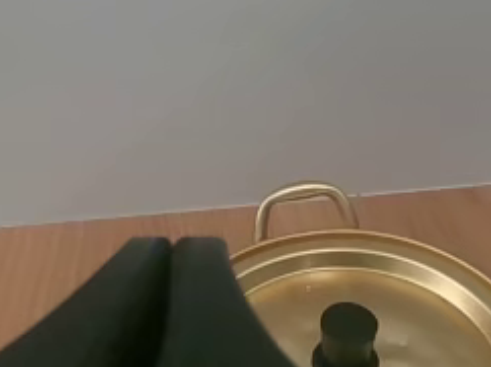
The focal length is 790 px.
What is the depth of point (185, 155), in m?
0.513
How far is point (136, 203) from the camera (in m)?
0.531
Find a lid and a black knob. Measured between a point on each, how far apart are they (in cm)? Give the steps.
Lid: at (396, 327), depth ≈ 34.4 cm
Black knob: at (347, 363), depth ≈ 31.8 cm
Offset across the image ≈ 2.5 cm
Depth offset = 34.4 - 31.8 = 2.6 cm
Straight-line distance = √(offset across the image² + depth offset²) = √(2.5² + 2.6²) = 3.6 cm
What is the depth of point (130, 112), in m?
0.492
